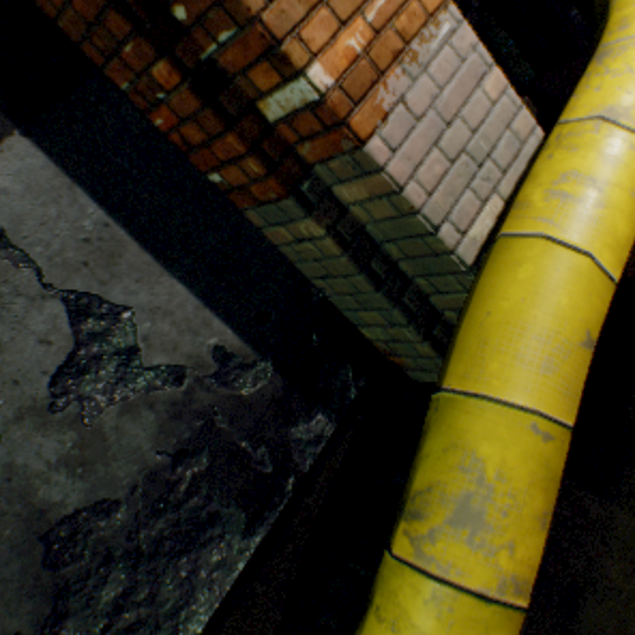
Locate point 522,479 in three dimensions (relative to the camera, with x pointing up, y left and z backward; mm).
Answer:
(-423, -544, -1793)

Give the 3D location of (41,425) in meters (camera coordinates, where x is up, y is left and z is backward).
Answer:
(-0.33, 0.85, -2.25)

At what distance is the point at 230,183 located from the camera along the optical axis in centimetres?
239

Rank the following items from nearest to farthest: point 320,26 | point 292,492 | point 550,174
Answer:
point 320,26 → point 550,174 → point 292,492

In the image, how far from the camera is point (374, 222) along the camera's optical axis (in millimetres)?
2352

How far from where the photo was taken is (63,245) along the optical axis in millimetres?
2268

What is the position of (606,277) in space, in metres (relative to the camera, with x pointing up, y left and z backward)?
(0.12, -0.86, -1.97)

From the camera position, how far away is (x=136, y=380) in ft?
7.87

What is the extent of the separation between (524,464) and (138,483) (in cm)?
131

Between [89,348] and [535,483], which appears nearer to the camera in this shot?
[535,483]

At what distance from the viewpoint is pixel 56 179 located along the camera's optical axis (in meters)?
2.25

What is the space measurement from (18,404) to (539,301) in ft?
5.27

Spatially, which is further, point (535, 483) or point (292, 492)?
point (292, 492)

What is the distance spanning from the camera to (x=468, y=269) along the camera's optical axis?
225 centimetres

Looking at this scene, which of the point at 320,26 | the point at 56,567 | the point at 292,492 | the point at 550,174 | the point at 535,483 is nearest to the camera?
the point at 535,483

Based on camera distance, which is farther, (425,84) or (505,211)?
(505,211)

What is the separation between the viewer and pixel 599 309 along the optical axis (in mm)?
1958

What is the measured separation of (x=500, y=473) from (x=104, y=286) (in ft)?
4.60

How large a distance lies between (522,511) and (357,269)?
98 centimetres

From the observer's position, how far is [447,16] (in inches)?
87.2

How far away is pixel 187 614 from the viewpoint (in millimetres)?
2499

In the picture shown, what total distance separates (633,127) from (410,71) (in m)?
0.74

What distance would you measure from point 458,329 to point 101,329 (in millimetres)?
1169
